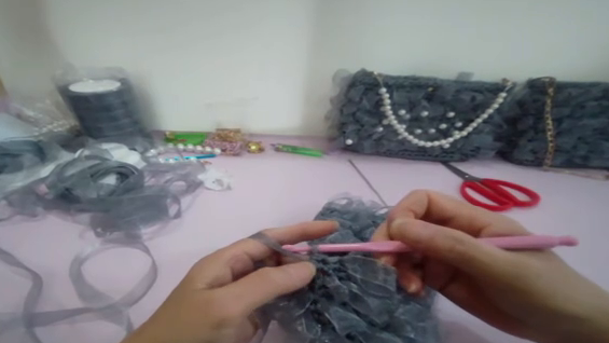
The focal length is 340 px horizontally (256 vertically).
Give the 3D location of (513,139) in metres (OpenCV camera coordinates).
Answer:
(0.286, -0.052, 0.535)

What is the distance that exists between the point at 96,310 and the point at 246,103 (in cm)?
41.9

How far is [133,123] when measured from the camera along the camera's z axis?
49.5 cm

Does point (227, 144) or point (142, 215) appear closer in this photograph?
point (142, 215)

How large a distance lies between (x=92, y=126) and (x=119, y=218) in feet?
0.737

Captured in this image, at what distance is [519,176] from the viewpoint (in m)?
0.510

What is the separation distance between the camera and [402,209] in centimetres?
20.9

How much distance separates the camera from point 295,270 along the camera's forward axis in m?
0.176

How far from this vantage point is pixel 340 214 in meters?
0.304

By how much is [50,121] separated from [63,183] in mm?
234

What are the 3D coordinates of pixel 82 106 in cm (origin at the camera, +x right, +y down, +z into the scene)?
(-30.3, -11.8, 44.1)

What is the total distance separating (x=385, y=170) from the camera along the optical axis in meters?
0.508

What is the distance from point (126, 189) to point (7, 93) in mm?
359

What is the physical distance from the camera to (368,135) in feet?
1.707

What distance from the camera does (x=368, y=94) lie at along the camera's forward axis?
50.0 centimetres

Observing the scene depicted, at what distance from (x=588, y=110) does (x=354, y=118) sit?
296mm

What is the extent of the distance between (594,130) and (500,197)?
192mm

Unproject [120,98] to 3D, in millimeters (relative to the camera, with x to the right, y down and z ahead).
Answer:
(-256, -135, 460)

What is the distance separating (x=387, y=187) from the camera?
46.2 cm
